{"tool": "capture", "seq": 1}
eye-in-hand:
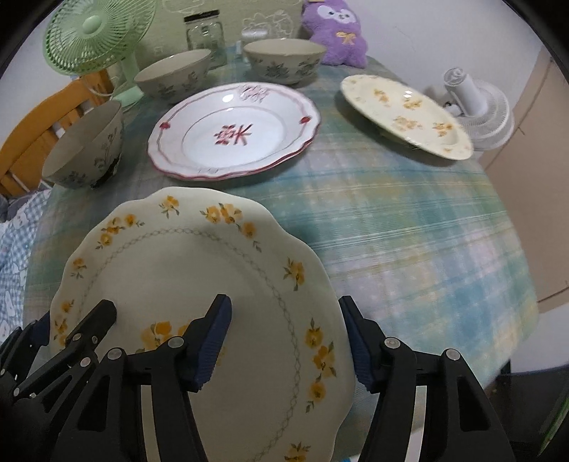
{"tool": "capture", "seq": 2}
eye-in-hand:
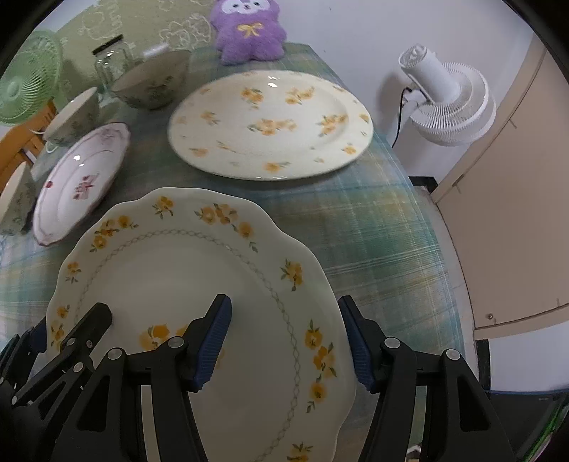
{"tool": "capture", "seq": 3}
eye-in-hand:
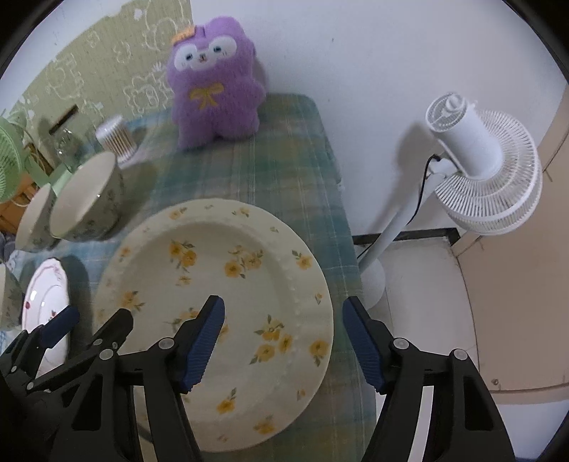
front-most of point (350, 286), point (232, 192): Point (350, 286)
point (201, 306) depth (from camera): 17.0 cm
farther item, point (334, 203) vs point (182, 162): Point (182, 162)
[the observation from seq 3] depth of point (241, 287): 17.3 cm
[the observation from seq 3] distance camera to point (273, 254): 16.4 cm
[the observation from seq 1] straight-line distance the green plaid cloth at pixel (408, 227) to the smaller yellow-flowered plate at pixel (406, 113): 21.5 cm
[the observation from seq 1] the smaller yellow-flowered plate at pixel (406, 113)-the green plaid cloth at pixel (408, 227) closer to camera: The green plaid cloth
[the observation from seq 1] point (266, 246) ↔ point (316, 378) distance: 7.5 cm
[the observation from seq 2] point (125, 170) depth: 19.3 cm
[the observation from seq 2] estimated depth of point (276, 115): 21.9 cm
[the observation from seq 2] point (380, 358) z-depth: 6.8 cm
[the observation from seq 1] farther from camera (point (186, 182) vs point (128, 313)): Point (186, 182)
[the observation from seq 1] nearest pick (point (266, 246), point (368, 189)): Point (266, 246)
